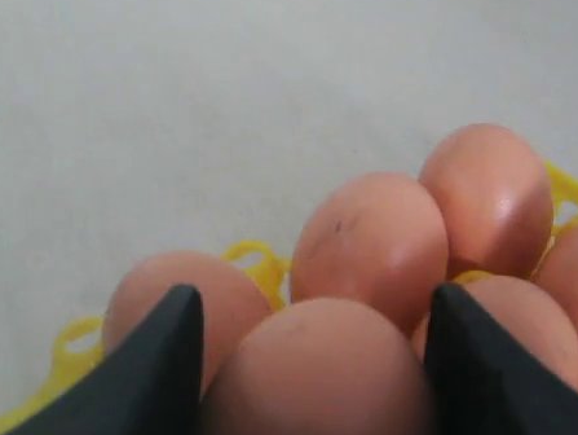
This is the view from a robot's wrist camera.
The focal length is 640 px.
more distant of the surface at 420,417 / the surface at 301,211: The surface at 301,211
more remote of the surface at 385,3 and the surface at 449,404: The surface at 385,3
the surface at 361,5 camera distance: 44 centimeters
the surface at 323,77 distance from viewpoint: 37 centimeters
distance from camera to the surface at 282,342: 10 centimeters
